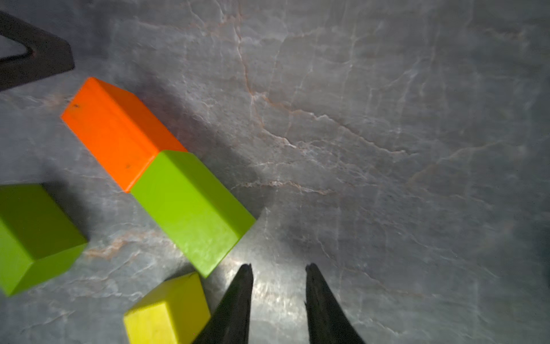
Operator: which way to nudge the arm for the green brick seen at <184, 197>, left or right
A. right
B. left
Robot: B
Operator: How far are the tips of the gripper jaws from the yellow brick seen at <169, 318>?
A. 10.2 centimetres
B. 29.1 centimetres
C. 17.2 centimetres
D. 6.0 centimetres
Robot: D
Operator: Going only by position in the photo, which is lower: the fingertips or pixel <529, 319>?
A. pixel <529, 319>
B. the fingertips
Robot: A
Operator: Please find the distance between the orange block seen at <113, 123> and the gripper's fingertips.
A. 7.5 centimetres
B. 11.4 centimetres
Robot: B
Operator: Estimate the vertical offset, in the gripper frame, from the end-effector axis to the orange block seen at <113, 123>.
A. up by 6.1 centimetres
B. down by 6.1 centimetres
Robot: A
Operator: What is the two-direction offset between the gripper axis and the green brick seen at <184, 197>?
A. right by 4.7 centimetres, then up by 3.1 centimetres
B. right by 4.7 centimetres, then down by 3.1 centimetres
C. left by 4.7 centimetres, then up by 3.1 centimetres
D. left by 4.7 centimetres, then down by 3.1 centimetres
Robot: C
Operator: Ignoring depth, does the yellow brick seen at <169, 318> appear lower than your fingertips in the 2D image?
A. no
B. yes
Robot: B
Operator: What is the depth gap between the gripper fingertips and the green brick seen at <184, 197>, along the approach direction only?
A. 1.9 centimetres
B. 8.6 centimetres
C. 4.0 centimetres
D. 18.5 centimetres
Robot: A
